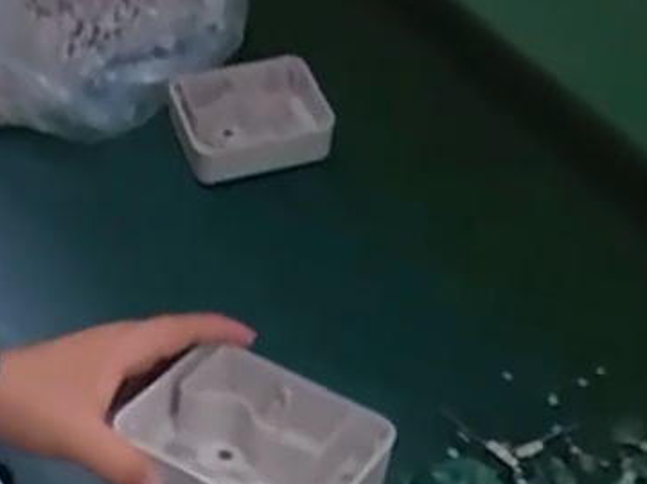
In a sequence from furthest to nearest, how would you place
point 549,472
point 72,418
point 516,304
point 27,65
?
point 516,304
point 27,65
point 549,472
point 72,418

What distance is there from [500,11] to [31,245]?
1.848 feet

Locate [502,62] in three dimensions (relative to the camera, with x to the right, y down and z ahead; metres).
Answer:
(0.163, -0.164, 1.033)

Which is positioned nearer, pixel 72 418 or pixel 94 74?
pixel 72 418

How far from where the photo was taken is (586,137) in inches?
37.20

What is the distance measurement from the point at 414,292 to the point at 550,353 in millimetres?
136

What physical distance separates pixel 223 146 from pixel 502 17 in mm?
408

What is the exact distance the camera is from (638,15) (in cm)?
112.9

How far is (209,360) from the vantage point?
0.64 metres

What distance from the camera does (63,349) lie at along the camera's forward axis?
57.8 centimetres

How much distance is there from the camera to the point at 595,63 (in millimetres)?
1154

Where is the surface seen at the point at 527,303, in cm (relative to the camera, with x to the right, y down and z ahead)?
(18.6, 5.6, 103.2)

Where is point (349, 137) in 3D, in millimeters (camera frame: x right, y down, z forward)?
(23, -94, 1010)

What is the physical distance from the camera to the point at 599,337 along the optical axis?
3.337 ft

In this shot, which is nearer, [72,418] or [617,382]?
[72,418]

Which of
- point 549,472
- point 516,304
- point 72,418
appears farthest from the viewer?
point 516,304

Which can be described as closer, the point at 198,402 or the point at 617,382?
the point at 198,402

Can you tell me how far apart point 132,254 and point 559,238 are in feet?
1.24

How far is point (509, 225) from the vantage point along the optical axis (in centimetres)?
100.6

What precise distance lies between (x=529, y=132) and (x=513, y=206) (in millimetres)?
73

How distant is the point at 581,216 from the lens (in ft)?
3.21

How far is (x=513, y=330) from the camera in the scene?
1040 mm
